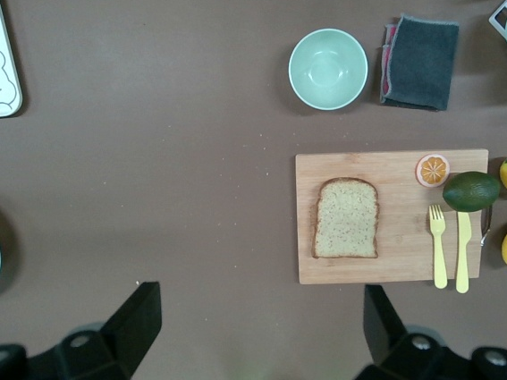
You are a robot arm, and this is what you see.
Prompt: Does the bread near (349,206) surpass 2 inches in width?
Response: Yes

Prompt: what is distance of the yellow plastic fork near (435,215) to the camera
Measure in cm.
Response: 59.4 centimeters

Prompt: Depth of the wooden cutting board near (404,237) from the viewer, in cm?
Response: 61.2 centimeters

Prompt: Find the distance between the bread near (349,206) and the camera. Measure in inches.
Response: 22.8 inches

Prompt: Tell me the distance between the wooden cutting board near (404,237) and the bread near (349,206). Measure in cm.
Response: 12.4 centimeters

